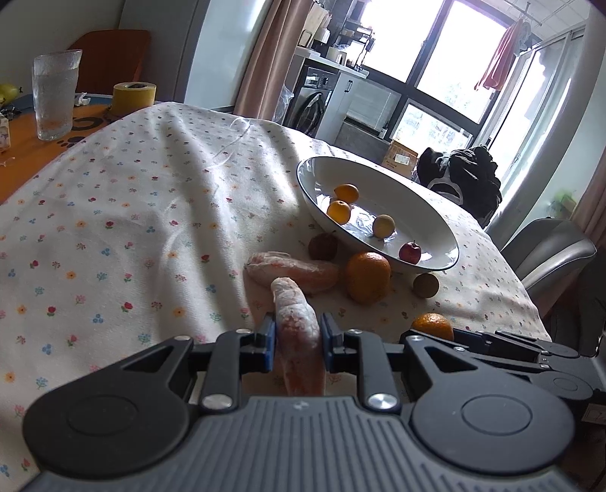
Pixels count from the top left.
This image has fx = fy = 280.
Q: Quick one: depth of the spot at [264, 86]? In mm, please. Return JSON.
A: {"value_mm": 1067}
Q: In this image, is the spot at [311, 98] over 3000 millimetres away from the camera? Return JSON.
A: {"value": false}
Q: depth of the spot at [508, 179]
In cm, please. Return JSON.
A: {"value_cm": 120.7}
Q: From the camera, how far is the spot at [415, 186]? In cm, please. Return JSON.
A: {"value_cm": 53.1}
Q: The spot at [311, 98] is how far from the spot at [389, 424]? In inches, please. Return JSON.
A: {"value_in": 74.6}
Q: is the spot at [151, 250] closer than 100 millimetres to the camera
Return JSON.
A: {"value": false}
